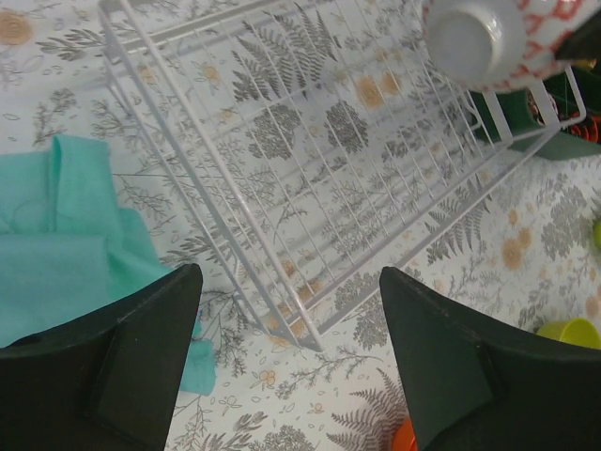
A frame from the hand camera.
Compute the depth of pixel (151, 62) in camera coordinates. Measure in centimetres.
roughly 33.6 cm
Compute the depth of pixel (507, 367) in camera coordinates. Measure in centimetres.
roughly 6.3 cm
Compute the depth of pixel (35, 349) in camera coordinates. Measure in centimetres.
roughly 6.4 cm
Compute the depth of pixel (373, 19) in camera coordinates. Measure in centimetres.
roughly 45.5 cm
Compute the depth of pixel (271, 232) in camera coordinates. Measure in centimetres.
roughly 37.4 cm
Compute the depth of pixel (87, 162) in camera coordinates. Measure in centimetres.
roughly 28.3 cm
